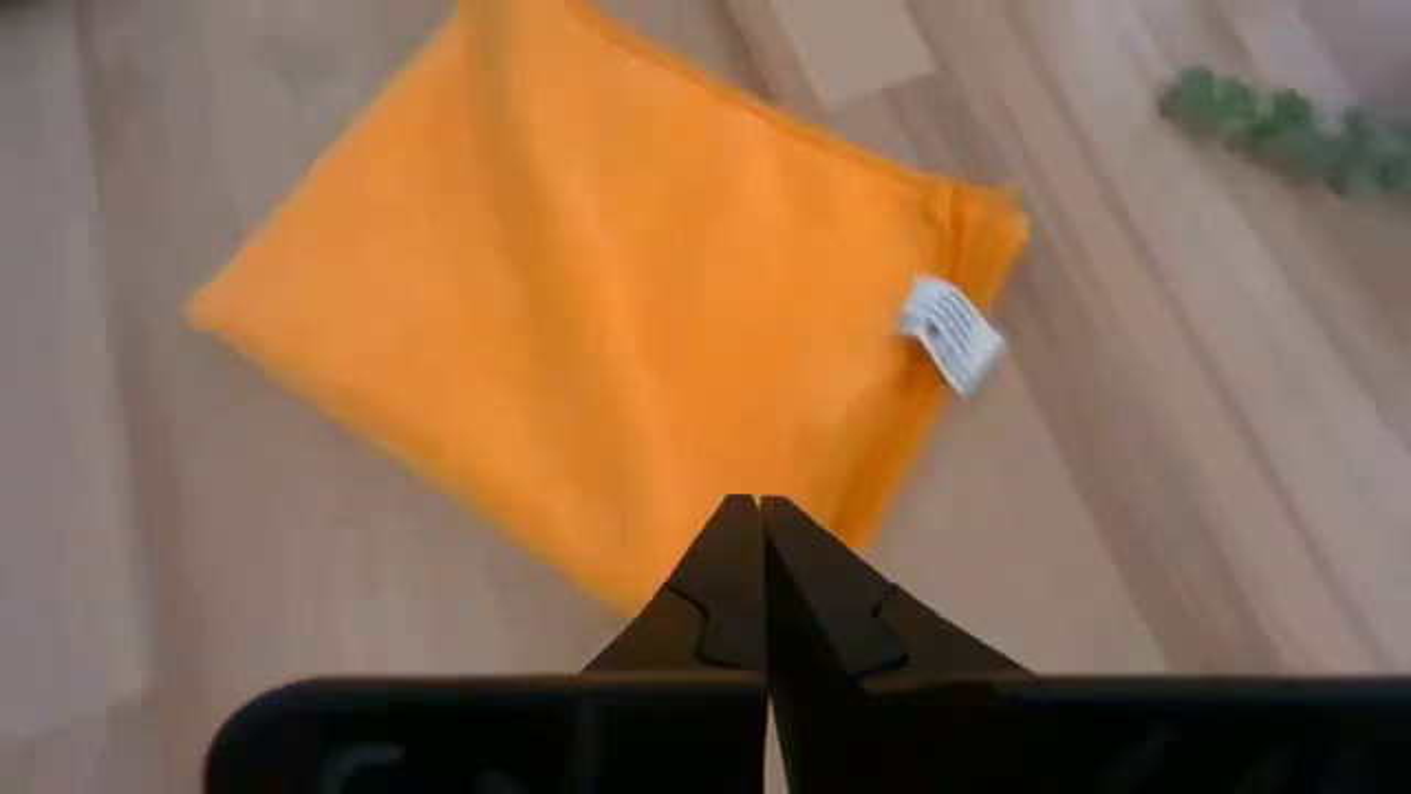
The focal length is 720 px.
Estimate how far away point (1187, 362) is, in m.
0.199
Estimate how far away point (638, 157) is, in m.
0.225
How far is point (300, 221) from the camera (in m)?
0.222
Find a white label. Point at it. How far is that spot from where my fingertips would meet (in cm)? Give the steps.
Where the fingertips would meet: pixel (771, 522), depth ≈ 10.9 cm
White label: pixel (951, 334), depth ≈ 19.9 cm
Forward = object depth - fingertip depth = 19.9 - 10.9 = 9.0 cm
Right of the fingertips ≈ 5.9 cm
Down from the fingertips ≈ -3.7 cm
Total distance = sqrt(forward^2 + right^2 + down^2) = sqrt(9.0^2 + 5.9^2 + (-3.7)^2) = 11.4 cm
